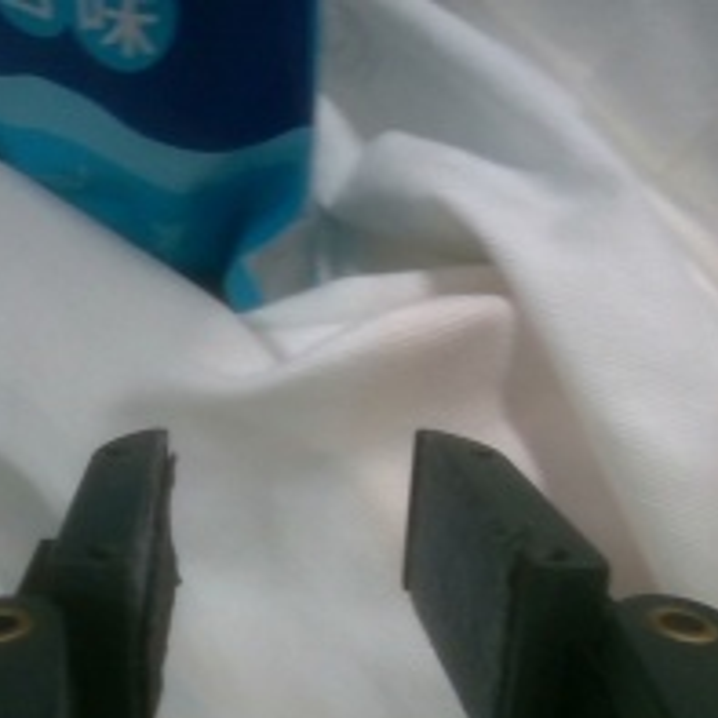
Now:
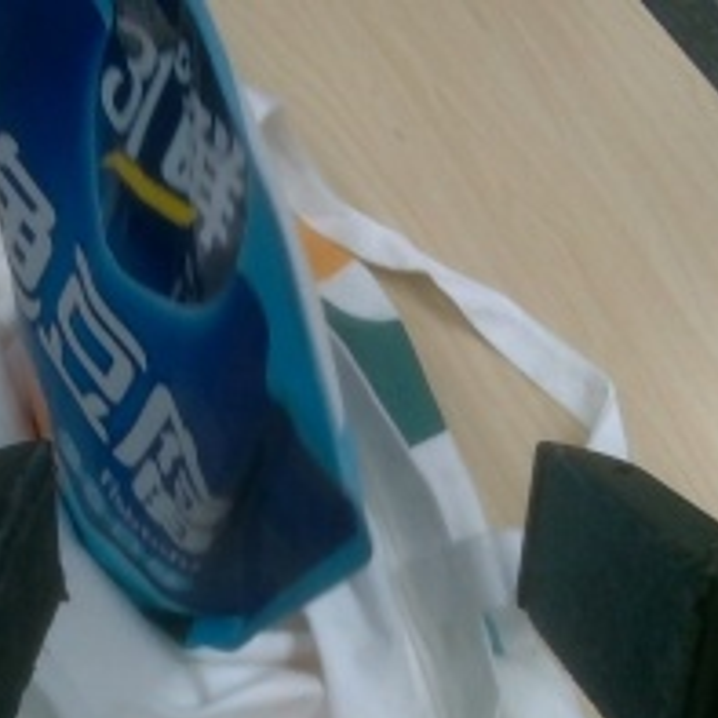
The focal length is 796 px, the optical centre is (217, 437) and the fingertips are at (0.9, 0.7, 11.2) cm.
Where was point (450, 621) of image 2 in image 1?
out of view
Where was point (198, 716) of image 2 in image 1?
[273, 379]
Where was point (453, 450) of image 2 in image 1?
out of view
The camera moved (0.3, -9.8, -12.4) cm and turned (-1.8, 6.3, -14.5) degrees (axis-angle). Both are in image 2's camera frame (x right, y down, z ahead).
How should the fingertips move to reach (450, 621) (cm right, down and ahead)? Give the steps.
In image 1: out of view, so can't triangulate
Estimated depth ≈ 25.9 cm
Right of the camera = (x − centre x) × depth ÷ focal length = (450 − 217) × 25.9 ÷ 796 = 7.6 cm
Down from the camera = (y − centre y) × depth ÷ focal length = (621 − 437) × 25.9 ÷ 796 = 6.0 cm
Offset = (right, down, depth) − fingertips = (7.6, 6.0, 25.9) − (0.9, 0.7, 11.2) = (6.7, 5.3, 14.7) cm
Between the fingers? no
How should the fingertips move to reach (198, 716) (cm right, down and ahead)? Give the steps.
In image 1: (273, 379)
Lens distortion: small
With the camera's turn undone = (273, 379) rotated by (1.8, -6.3, 14.5) degrees = (202, 359)
Parallax in y = 359 − 716 = -357 px
Pixels from centre = 359 − 437 = -78 px
Depth = (focal length × move down − pixels from centre × move ahead) ÷ parallax = (796 × (-9.8) − (-78) × (-12.4)) ÷ (-357) = (-7800.8 − 967.2) ÷ (-357) = -8768 ÷ (-357) = 24.6 cm
Right of the camera = (x − centre x) × depth ÷ focal length = (198 − 217) × 24.6 ÷ 796 = -0.6 cm
Down from the camera = (y − centre y) × depth ÷ focal length = (716 − 437) × 24.6 ÷ 796 = 8.6 cm
Offset = (right, down, depth) − fingertips = (-0.6, 8.6, 24.6) − (0.9, 0.7, 11.2) = (-1.5, 7.9, 13.4) cm
Between the fingers? no
